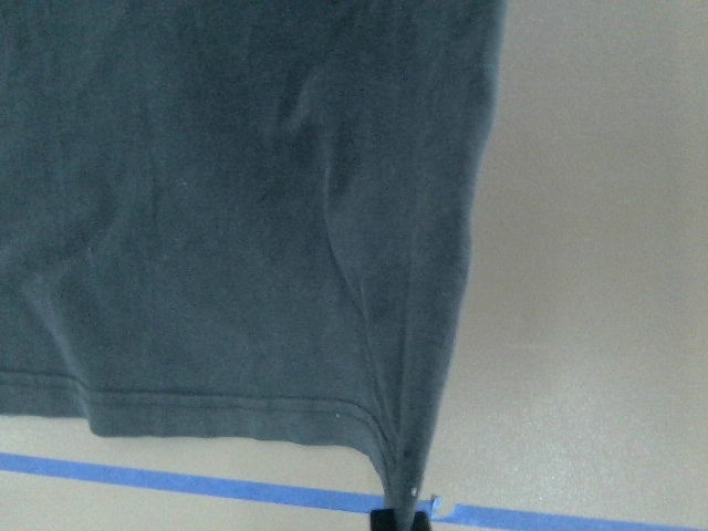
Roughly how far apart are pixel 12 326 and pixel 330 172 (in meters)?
0.167

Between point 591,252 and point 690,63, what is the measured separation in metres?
0.073

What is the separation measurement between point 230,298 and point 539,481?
0.153 meters

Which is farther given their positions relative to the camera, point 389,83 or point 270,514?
point 270,514

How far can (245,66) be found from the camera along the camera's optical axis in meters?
0.200

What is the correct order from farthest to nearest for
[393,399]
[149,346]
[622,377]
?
[149,346], [622,377], [393,399]

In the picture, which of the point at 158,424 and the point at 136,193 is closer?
the point at 136,193

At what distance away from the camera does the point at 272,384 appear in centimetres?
22.4

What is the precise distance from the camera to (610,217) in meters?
0.191

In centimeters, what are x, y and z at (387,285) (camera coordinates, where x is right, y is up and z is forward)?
(1.2, -0.8, 19.6)

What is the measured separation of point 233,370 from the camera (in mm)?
225

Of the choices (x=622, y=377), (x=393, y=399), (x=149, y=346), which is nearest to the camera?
(x=393, y=399)

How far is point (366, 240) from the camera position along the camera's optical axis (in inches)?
7.95

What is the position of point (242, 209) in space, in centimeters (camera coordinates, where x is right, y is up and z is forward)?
(-4.6, 2.2, 21.1)

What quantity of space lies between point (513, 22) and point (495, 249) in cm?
8.3

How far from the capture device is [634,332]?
0.198 m

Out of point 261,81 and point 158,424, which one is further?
point 158,424

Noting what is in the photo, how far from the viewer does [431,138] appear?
0.193m

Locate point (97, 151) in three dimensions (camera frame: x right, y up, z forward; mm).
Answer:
(-109, 48, 216)

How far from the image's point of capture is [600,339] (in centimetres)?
20.1

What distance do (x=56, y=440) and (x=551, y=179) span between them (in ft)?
0.845

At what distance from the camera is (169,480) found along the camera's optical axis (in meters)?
0.245

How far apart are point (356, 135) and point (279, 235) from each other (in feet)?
0.167
